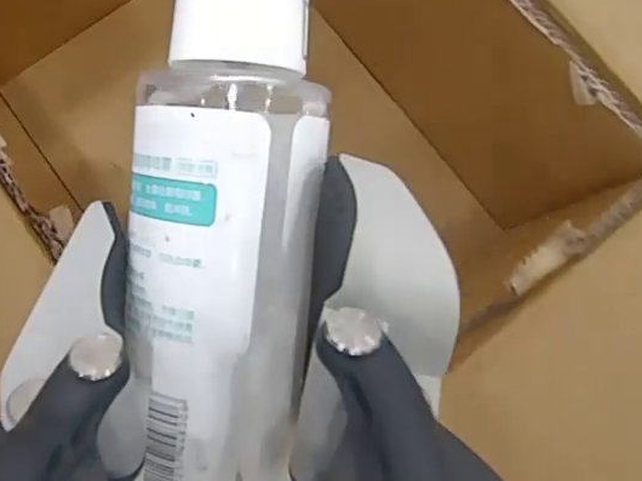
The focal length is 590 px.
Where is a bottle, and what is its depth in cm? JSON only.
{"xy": [228, 125], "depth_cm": 9.8}
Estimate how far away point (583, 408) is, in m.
0.197
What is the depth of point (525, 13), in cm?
25.3
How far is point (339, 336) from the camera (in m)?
0.083
